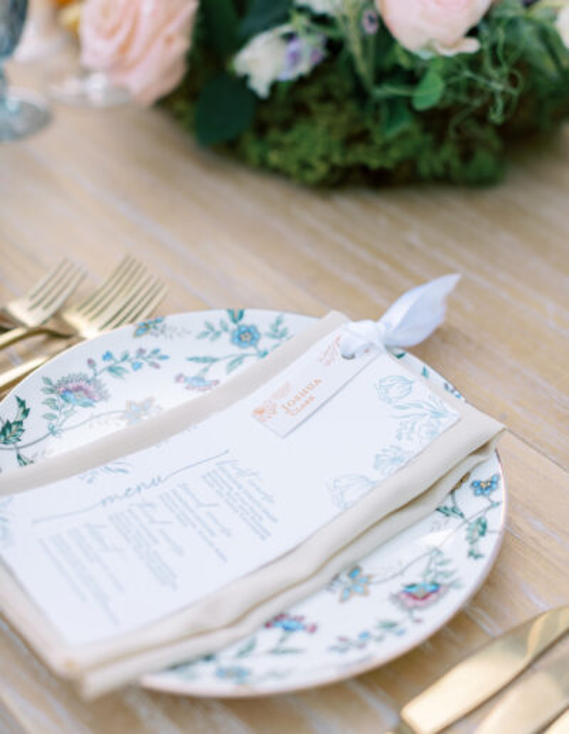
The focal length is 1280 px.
1. depth from camera for the paper place card tag at column 309, row 386
about 60.5 cm
2. narrower than 5 cm, the paper place card tag at column 309, row 386?
yep
3. Give me the range from the camera to the white flower at column 278, row 57.
about 78.7 cm
4. If you measured the white flower at column 278, row 57 with a tape, what would you get along its longest side?
about 5.7 cm
